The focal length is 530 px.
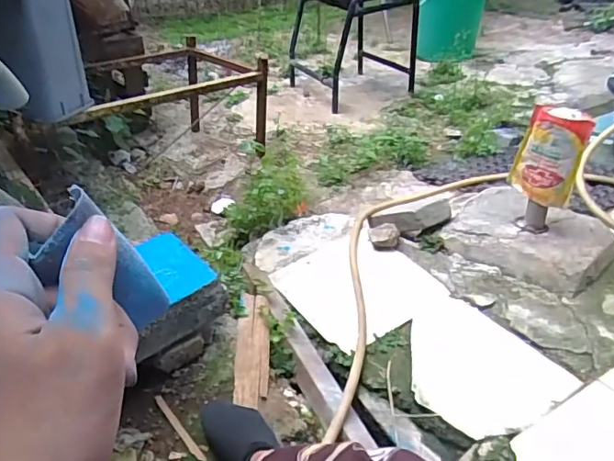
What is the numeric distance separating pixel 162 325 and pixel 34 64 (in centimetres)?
64.9

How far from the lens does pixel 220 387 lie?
35.32 inches

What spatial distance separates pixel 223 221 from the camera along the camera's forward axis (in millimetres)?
1401

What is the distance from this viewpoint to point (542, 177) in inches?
42.63

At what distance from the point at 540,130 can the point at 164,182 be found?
1058 millimetres

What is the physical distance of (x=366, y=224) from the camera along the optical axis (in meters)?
1.274

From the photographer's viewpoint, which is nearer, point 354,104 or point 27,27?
point 27,27

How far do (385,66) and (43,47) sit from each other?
5.163 feet

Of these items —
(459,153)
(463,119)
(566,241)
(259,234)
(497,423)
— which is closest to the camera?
(497,423)

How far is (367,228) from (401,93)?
1.056 metres

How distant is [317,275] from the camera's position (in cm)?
114.2

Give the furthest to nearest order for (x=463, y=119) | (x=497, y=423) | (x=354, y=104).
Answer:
(x=354, y=104)
(x=463, y=119)
(x=497, y=423)

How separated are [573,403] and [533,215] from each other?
1.340 feet

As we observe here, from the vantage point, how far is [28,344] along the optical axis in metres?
0.169

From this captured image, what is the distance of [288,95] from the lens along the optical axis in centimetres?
220.1

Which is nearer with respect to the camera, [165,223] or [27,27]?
[27,27]

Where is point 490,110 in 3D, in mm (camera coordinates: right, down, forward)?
(661, -433, 1950)

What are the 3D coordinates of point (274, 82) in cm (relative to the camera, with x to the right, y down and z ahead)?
(-14.4, -66.0, 233.3)

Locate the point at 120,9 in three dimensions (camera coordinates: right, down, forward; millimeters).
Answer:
(-580, -688, 1600)

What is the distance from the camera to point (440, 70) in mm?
2369

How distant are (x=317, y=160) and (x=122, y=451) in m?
1.096

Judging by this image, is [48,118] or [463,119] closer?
[48,118]

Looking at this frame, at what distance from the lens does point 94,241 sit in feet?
0.692
